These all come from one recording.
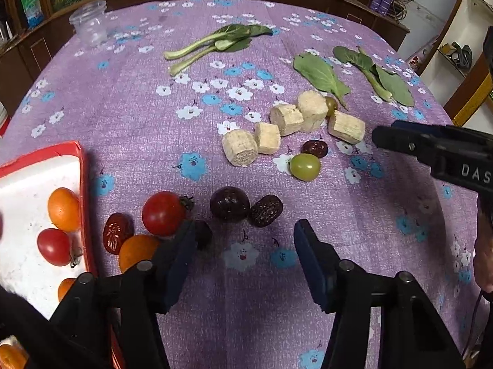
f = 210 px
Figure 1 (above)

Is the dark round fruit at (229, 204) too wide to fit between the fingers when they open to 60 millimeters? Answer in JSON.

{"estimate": false}

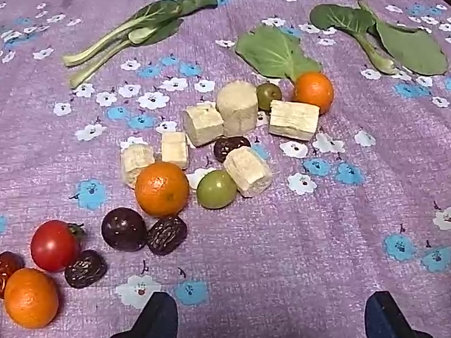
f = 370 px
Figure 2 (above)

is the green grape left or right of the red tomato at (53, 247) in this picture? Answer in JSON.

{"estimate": "right"}

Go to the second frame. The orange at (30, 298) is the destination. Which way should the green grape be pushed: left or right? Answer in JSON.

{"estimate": "left"}

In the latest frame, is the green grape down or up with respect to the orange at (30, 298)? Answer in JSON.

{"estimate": "up"}

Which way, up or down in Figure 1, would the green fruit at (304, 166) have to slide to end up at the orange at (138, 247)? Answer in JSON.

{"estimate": "down"}

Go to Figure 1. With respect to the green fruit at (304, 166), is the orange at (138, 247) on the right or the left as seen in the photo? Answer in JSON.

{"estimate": "left"}

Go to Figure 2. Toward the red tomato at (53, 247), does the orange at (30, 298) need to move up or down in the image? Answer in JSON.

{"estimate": "up"}

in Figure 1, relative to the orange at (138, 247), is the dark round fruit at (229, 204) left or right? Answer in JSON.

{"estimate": "right"}

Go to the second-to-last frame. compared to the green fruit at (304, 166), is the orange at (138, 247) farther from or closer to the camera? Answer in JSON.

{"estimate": "closer"}

